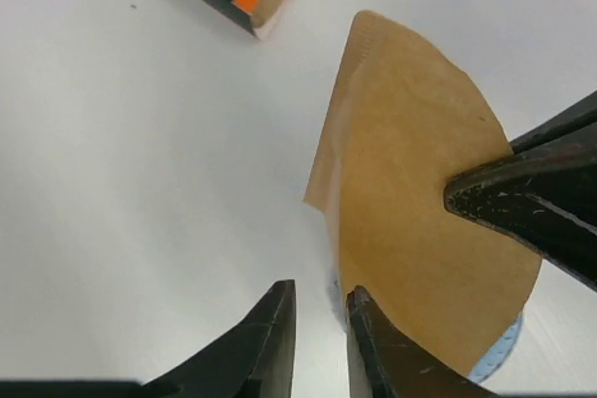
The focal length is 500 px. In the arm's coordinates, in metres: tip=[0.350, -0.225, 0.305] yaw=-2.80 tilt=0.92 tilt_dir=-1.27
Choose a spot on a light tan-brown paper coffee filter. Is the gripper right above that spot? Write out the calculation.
Light tan-brown paper coffee filter: at (408, 121)
Spot straight below the gripper: (308, 271)
Gap right in the image ≈ 0.031 m
Gap up in the image ≈ 0.058 m
Image right, in the arm's axes = (cos(yaw), sin(yaw)) = (cos(-2.80), sin(-2.80)) = (-0.942, -0.335)
Image up, in the arm's axes = (-sin(yaw), cos(yaw)) = (0.335, -0.942)
Move = gap right · image right + gap up · image up = 0.031 · (-0.942, -0.335) + 0.058 · (0.335, -0.942) = (-0.010, -0.065) m
Goal = tip + move = (0.350, -0.225) + (-0.010, -0.065) = (0.340, -0.290) m
Distance to move = √((-0.010)² + (-0.065)²) = 0.066 m
Lined up (within 0.02 m)? 0.066 ≥ 0.02, so no
